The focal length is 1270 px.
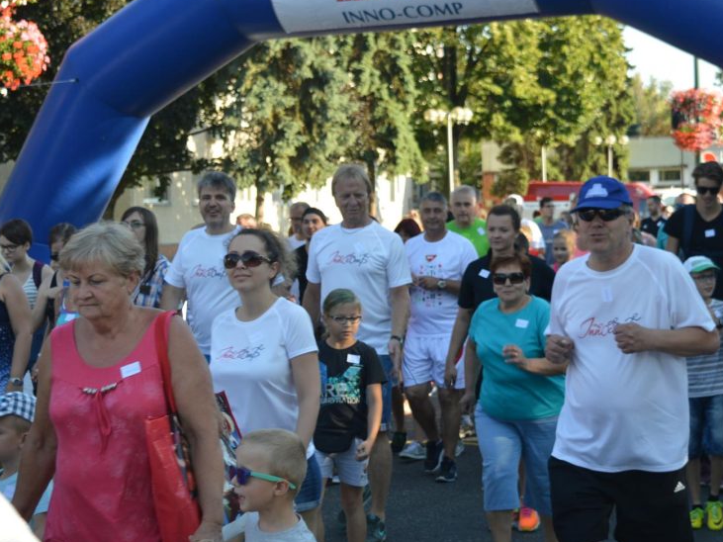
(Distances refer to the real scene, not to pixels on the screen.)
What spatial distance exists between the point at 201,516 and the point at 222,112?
24724 millimetres

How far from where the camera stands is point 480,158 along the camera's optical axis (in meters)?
64.6

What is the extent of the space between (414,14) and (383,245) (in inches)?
88.4

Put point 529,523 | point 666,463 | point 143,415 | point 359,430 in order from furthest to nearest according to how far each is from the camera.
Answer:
point 529,523 → point 359,430 → point 666,463 → point 143,415

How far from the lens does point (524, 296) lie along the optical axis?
6.78m

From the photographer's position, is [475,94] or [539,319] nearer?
[539,319]

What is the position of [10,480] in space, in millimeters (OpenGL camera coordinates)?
(-1325, -789, -4801)

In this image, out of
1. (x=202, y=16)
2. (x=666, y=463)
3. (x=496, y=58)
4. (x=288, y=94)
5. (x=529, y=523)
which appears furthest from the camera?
(x=496, y=58)

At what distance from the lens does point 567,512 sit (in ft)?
16.3

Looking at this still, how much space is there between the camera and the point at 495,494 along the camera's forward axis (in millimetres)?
6511

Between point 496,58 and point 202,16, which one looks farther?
point 496,58

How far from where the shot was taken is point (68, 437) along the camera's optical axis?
12.6 feet

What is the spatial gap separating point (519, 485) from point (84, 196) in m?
4.59

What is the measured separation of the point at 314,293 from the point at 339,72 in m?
20.6

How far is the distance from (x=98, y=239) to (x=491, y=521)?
3.37 m

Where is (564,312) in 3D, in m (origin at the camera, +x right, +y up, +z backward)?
(0.82, -0.16, -5.11)

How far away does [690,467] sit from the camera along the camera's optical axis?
7.68 metres

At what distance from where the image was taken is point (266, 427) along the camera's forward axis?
5.36 meters

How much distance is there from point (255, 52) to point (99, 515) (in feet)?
78.9

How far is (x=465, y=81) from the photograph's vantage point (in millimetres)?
40715

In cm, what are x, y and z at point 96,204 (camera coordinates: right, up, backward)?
(-225, 57, -1077)

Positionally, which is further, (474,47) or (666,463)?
(474,47)

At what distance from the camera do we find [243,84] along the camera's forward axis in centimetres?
2720
